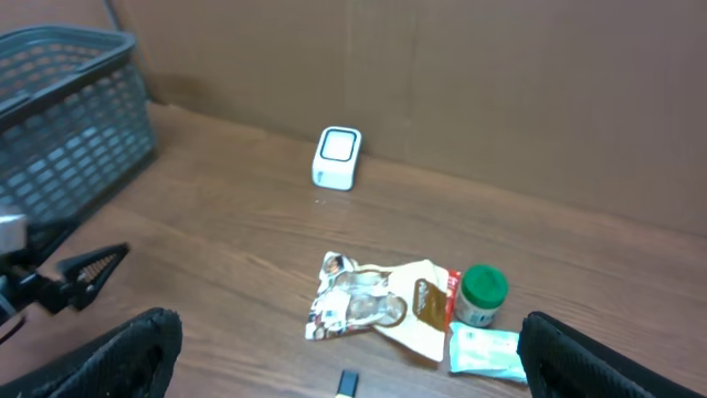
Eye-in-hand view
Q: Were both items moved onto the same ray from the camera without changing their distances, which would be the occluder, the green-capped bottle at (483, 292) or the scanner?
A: the green-capped bottle
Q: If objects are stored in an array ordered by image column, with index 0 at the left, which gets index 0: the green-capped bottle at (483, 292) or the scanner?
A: the scanner
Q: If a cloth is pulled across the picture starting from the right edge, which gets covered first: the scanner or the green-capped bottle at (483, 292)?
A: the green-capped bottle
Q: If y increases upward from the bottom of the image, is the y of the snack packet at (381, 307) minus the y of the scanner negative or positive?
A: negative
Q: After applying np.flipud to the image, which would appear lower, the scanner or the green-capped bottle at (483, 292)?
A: the scanner
